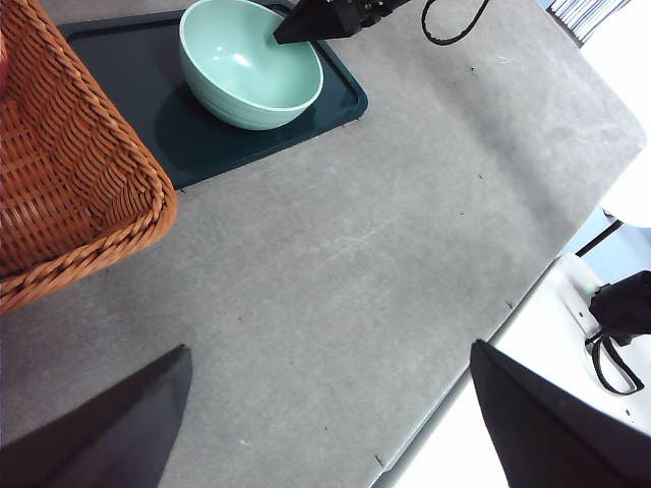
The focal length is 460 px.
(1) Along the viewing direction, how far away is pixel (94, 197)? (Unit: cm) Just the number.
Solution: 30.4
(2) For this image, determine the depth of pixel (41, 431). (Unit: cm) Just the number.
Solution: 8.1
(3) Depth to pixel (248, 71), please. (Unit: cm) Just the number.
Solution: 43.7
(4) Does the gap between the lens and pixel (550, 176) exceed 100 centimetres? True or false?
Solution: False
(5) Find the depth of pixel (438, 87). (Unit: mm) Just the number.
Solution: 589
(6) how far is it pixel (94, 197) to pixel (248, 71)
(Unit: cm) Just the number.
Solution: 20.3
